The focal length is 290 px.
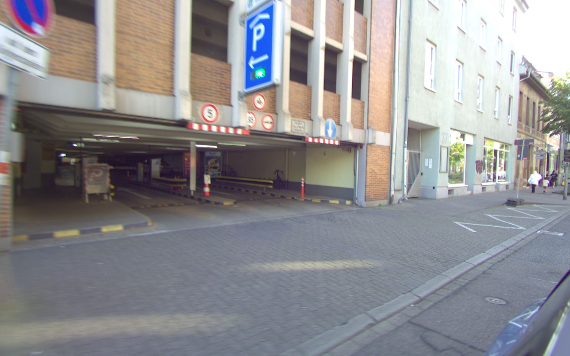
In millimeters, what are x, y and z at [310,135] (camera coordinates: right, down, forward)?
(829, -1060, 8334)

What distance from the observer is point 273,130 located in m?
7.79

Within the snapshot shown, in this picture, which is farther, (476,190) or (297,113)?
(476,190)

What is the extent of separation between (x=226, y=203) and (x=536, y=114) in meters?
31.4

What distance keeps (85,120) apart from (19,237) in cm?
305

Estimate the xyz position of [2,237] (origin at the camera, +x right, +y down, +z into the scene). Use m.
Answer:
(-4.01, 0.87, 4.25)

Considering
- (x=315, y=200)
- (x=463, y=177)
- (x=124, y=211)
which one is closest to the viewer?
(x=124, y=211)

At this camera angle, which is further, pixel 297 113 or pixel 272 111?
pixel 297 113

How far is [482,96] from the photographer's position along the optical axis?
55.9 feet

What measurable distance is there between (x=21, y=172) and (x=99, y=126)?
4085mm

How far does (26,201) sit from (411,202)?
496 inches

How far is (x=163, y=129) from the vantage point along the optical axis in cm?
953

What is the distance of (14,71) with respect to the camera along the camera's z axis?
14.2ft

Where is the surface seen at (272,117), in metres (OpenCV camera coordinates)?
(-0.21, -1.39, 7.40)

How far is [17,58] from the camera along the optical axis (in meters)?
2.67

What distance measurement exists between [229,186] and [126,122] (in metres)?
8.19

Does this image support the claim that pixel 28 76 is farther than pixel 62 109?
No

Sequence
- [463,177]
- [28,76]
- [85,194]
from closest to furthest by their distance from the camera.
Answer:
[28,76]
[85,194]
[463,177]

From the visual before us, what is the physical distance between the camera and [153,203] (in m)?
8.66

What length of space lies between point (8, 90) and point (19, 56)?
2.04m

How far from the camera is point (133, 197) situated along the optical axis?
10.2m

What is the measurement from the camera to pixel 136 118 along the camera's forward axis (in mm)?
5715

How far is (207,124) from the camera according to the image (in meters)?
6.29
